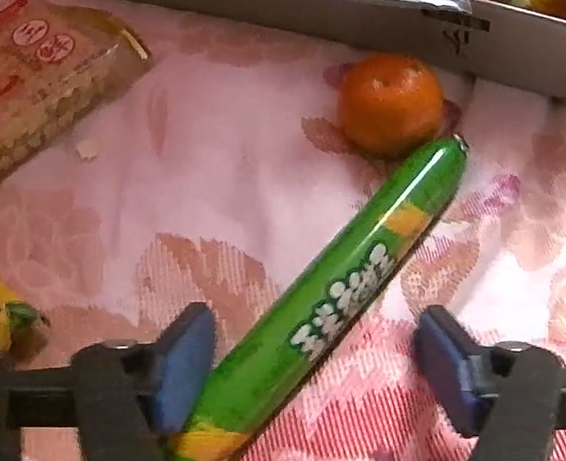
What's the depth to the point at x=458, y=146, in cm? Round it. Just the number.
18
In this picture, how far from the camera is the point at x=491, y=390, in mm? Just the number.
90
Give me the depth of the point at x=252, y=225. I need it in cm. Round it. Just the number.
18
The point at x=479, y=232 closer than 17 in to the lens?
yes
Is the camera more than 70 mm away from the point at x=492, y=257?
yes
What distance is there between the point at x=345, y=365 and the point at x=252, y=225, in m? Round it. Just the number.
0.05
